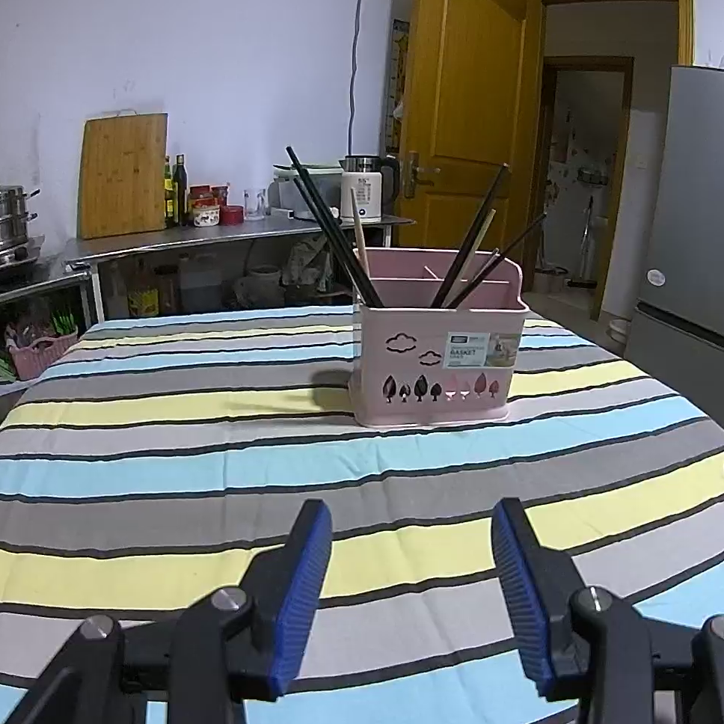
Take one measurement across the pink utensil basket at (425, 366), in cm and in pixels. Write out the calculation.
Real span: about 14.5 cm
Opposite edges: (354, 335), (518, 345)
Span in the image = sqrt((518 - 354)^2 + (345 - 335)^2) = 164 px
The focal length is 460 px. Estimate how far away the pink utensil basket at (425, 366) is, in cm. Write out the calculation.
Depth = focal length * real span / span in the image = 460 * 14.5 / 164 = 40.7 cm
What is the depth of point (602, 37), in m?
2.369
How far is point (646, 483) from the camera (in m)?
0.348
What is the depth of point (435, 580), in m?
0.259
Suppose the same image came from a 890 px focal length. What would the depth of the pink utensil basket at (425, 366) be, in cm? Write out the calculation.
Depth = focal length * real span / span in the image = 890 * 14.5 / 164 = 78.7 cm
